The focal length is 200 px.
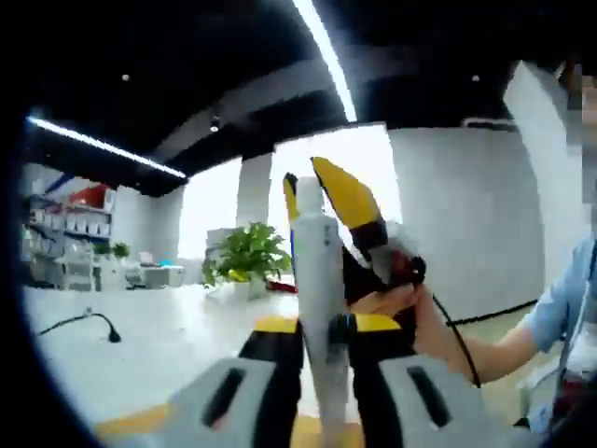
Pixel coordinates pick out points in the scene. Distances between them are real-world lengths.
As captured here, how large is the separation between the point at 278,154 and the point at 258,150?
39.5 centimetres

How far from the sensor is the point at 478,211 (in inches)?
71.85

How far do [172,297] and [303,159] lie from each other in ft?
8.37

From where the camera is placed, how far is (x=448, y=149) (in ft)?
6.66

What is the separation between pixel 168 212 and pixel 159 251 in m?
1.05

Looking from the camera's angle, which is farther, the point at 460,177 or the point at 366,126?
the point at 366,126

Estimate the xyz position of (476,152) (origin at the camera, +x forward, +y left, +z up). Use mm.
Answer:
(1855, -2134, 1044)

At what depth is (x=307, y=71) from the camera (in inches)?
67.75

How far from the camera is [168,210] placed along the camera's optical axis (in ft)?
12.45

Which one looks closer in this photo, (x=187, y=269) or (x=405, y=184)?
(x=187, y=269)

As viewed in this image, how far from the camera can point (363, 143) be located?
251.6 centimetres

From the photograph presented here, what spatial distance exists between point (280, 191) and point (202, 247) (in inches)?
73.72

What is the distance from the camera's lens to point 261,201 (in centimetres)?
286.4

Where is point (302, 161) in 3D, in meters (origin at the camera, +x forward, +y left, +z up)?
(2.782, 0.224, 1.005)

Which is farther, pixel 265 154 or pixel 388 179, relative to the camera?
pixel 265 154

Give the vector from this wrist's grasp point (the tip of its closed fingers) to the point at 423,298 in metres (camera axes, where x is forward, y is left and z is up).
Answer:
(0.028, -0.099, -0.011)

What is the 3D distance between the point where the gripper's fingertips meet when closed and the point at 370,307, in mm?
50

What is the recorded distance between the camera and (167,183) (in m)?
3.88

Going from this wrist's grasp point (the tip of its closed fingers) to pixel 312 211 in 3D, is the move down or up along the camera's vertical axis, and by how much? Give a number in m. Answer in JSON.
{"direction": "up", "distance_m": 0.060}

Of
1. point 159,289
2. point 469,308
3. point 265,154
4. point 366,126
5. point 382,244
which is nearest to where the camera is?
point 382,244

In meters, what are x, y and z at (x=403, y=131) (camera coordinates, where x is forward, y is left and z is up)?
(2.277, -1.176, 1.359)

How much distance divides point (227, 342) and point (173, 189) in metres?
4.94

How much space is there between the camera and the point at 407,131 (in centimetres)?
225.9

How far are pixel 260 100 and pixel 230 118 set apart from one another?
22.90 inches

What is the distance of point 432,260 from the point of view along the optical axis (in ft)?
6.65

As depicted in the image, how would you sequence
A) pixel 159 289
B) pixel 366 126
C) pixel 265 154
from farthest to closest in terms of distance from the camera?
pixel 265 154
pixel 366 126
pixel 159 289

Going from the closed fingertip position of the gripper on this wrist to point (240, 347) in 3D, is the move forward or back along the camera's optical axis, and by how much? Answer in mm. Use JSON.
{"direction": "forward", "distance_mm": 204}
